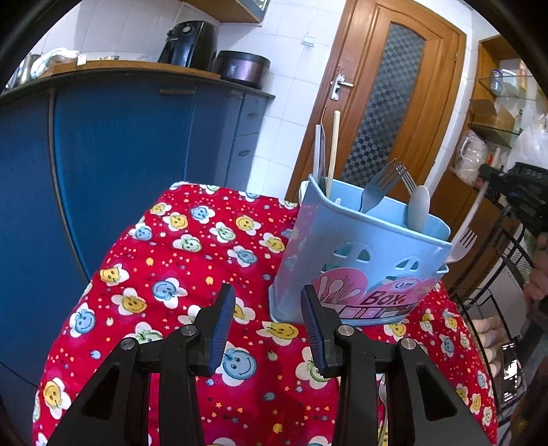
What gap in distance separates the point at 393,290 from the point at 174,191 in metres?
0.376

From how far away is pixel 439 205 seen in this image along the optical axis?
0.923m

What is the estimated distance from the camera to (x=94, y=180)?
0.336 m

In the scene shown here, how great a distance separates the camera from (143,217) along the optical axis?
28.8 cm

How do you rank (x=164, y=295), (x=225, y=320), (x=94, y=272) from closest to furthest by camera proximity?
1. (x=225, y=320)
2. (x=164, y=295)
3. (x=94, y=272)

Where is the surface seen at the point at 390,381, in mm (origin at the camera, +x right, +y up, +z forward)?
(46, -56, 57)

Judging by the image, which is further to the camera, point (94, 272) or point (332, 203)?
point (94, 272)

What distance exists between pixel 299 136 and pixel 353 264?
128.6cm

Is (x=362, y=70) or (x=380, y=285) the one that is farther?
(x=362, y=70)

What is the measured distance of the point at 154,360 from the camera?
0.062 meters

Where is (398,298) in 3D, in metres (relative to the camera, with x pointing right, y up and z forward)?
(0.132, -0.065, 0.182)

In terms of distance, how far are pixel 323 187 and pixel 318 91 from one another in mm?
1227

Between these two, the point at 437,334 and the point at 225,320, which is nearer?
the point at 225,320

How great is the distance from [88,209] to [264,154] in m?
1.199

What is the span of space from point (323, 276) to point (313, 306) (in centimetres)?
6.8

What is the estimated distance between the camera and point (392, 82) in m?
0.870

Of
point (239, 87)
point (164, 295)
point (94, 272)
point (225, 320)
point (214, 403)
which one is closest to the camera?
point (225, 320)

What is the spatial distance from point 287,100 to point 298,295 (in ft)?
4.344

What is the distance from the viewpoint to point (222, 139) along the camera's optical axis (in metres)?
0.862

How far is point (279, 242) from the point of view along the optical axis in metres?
0.318

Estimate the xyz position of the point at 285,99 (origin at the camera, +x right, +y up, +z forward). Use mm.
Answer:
(97, 859, 1141)

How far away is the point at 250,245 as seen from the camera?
0.962 ft

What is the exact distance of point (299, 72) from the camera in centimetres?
102.0
